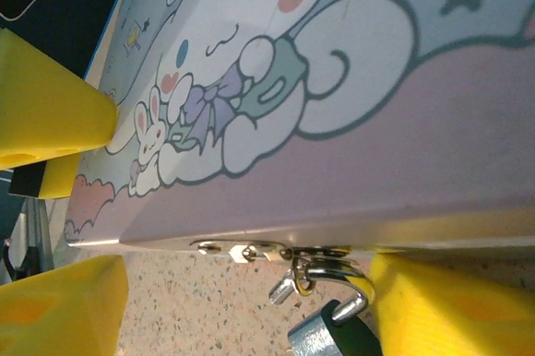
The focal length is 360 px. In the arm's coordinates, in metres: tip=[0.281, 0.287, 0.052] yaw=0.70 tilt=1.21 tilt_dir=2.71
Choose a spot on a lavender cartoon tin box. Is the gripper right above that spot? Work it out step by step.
Lavender cartoon tin box: at (387, 98)
Going straight down, the gripper lands at: (246, 272)
Offset right in the image ~ 0.060 m
Offset up in the image ~ 0.004 m
Image right, in the arm's axes = (cos(yaw), sin(yaw)) = (cos(0.70), sin(0.70)) = (0.765, 0.644)
Image up, in the arm's axes = (-sin(yaw), cos(yaw)) = (-0.644, 0.765)
Move = offset right * image right + offset up * image up = 0.060 * (0.765, 0.644) + 0.004 * (-0.644, 0.765) = (0.043, 0.042) m
Goal = tip + move = (0.281, 0.287) + (0.043, 0.042) = (0.324, 0.329) m
Length of the move = sqrt(0.043**2 + 0.042**2) = 0.060 m
Lined up (within 0.02 m)? 0.060 >= 0.02, so no
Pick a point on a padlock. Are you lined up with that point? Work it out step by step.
Padlock: at (330, 335)
Going straight down, the gripper lands at: (246, 272)
Offset right in the image ~ 0.003 m
Offset up in the image ~ -0.014 m
Image right, in the arm's axes = (cos(yaw), sin(yaw)) = (cos(0.70), sin(0.70)) = (0.765, 0.644)
Image up, in the arm's axes = (-sin(yaw), cos(yaw)) = (-0.644, 0.765)
Move = offset right * image right + offset up * image up = 0.003 * (0.765, 0.644) + (-0.014) * (-0.644, 0.765) = (0.011, -0.009) m
Goal = tip + move = (0.281, 0.287) + (0.011, -0.009) = (0.292, 0.278) m
Length of the move = sqrt(0.011**2 + (-0.009)**2) = 0.014 m
Lined up (within 0.02 m)? 0.014 < 0.02, so yes
